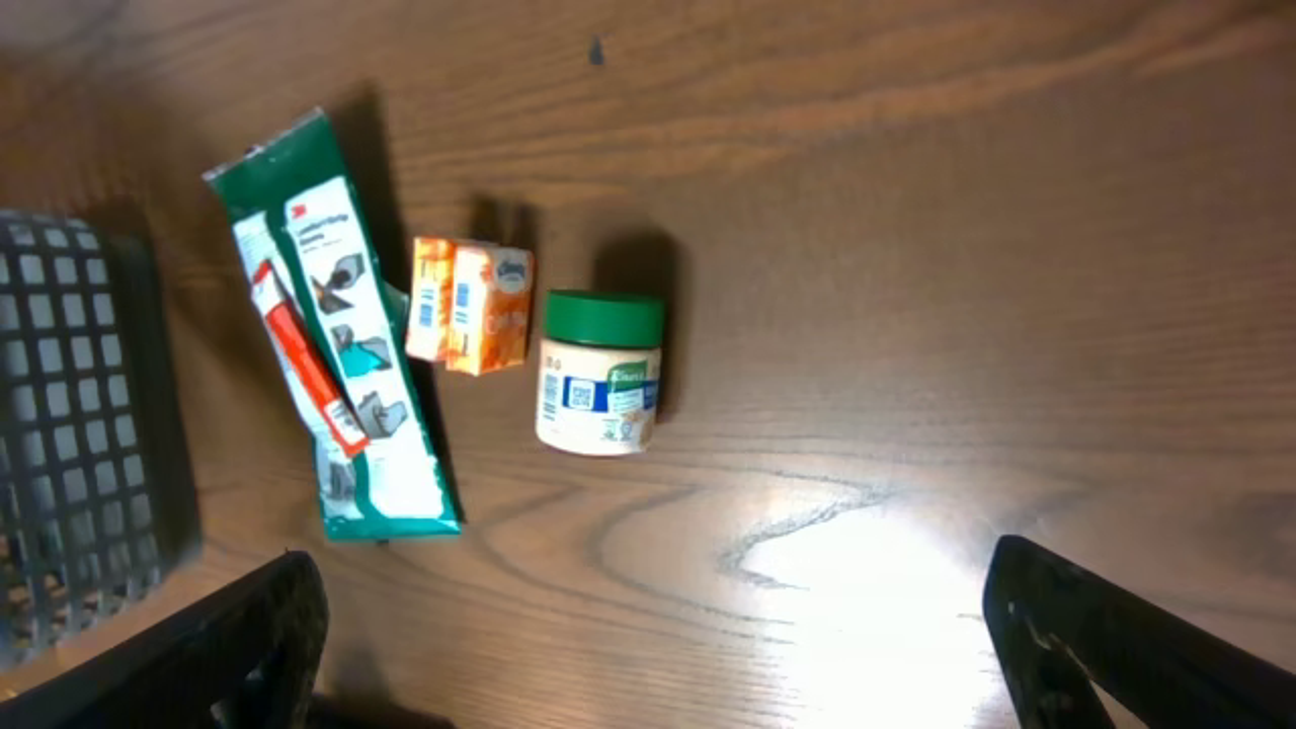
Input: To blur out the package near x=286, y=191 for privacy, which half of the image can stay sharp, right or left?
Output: right
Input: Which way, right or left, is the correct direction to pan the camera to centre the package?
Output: left
